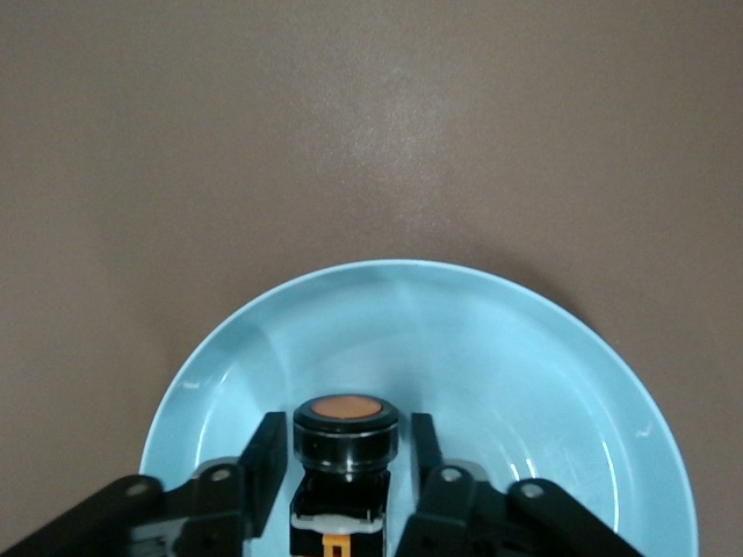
Pointing the TCP at the orange switch at pixel (345, 432) means moving it in the image up.
In this image, the blue plate at pixel (488, 347) sits on the gripper's right.
In the gripper frame, the blue plate at pixel (488, 347)'s up/down displacement from the approach line is 0.040 meters up.
